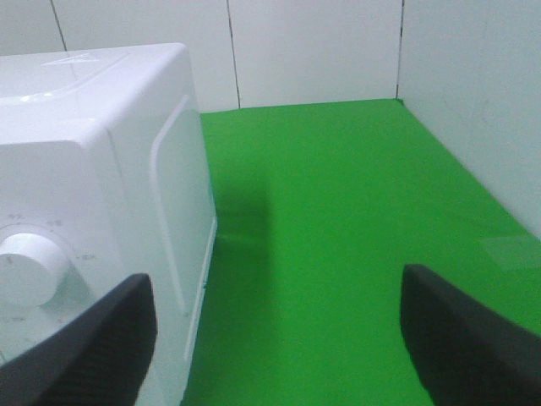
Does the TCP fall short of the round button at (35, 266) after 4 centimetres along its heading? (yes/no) yes
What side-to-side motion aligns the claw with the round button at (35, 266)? left by 117 millimetres
